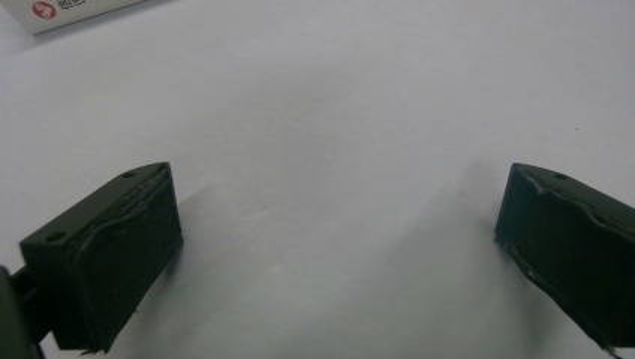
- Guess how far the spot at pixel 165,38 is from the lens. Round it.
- 12 cm
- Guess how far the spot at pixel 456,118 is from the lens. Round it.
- 11 cm
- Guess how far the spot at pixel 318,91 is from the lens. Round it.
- 12 cm
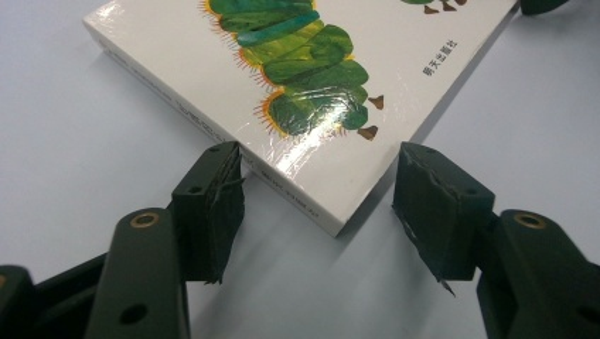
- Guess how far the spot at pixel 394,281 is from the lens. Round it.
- 10 cm
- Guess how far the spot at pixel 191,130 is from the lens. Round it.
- 12 cm
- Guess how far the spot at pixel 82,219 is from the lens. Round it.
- 10 cm
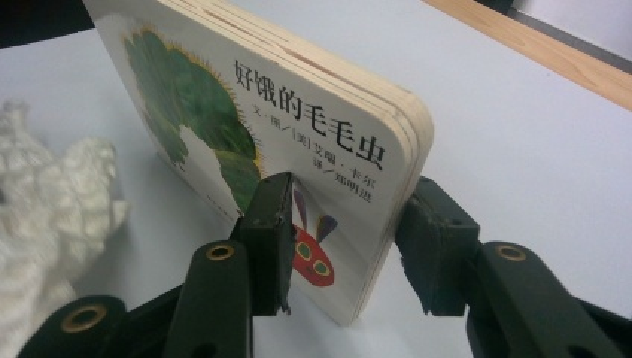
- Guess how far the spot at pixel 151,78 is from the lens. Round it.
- 15 cm
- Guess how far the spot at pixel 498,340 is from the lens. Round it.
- 6 cm
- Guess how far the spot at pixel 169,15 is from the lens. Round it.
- 9 cm
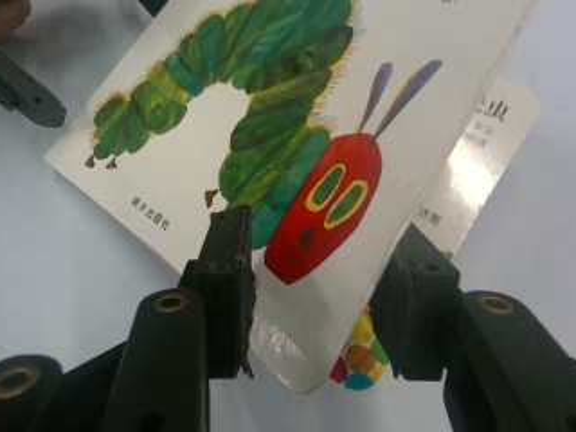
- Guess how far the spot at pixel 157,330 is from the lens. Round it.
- 6 cm
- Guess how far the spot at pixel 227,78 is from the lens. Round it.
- 17 cm
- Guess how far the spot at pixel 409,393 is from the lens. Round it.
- 13 cm
